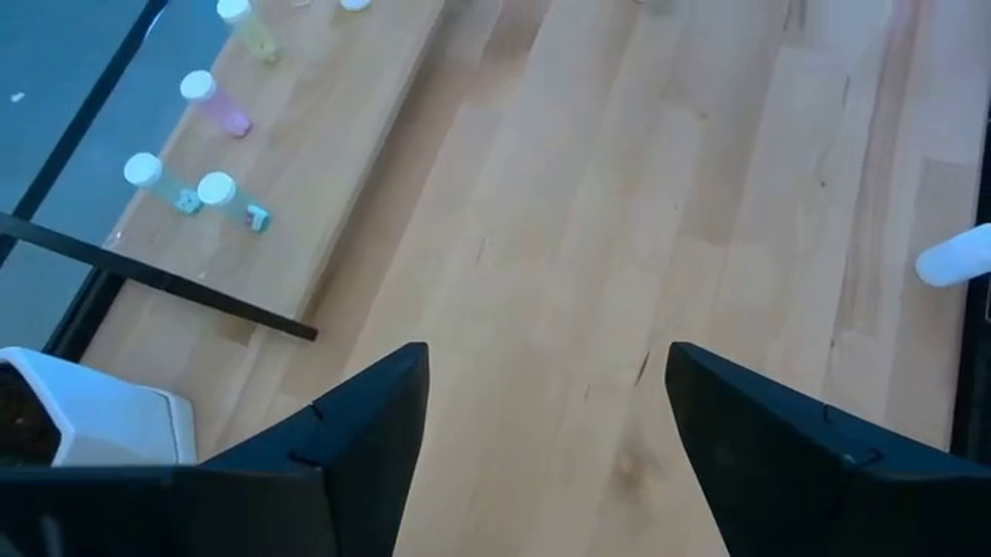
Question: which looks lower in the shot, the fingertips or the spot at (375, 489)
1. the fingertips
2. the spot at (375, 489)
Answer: 2

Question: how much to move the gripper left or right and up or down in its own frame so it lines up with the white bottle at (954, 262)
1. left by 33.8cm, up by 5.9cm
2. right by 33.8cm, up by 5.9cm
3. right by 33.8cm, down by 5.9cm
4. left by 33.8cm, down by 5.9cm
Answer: 3

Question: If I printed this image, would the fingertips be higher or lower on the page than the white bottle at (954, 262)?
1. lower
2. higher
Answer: 1

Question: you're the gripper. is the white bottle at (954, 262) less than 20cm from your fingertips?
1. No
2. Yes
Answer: 1

